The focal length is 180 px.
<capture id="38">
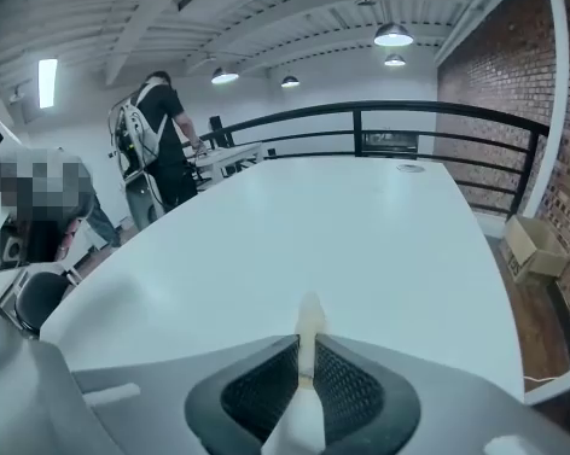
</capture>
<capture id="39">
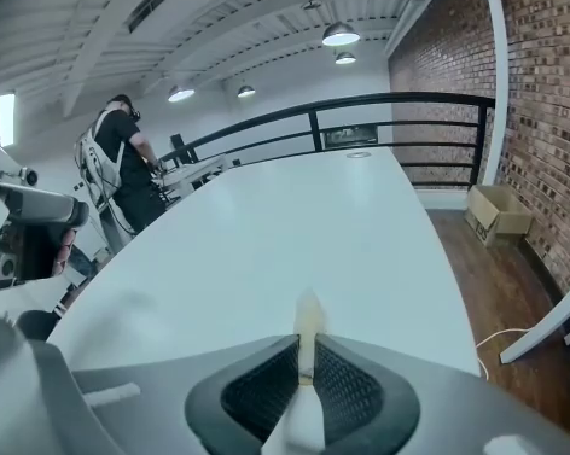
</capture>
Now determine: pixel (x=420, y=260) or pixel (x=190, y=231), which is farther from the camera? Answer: pixel (x=190, y=231)
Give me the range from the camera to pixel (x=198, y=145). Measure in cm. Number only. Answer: 178.6
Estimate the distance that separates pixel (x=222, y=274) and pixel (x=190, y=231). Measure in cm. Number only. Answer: 17.1
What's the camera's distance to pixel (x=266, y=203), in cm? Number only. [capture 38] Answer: 32.9
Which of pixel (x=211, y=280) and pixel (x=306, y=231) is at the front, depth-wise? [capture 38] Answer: pixel (x=211, y=280)
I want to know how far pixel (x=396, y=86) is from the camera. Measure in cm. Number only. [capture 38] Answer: 354.8
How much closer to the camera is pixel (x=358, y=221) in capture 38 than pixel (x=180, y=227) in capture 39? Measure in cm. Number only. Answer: 13.1
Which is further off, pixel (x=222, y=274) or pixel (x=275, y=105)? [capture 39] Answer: pixel (x=275, y=105)
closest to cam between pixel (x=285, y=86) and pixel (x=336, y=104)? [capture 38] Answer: pixel (x=336, y=104)
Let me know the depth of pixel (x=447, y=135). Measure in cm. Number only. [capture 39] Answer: 159.1
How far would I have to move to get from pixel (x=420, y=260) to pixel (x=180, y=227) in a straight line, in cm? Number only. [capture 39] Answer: 40.2
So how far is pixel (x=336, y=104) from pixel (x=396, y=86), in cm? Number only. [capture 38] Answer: 434.7
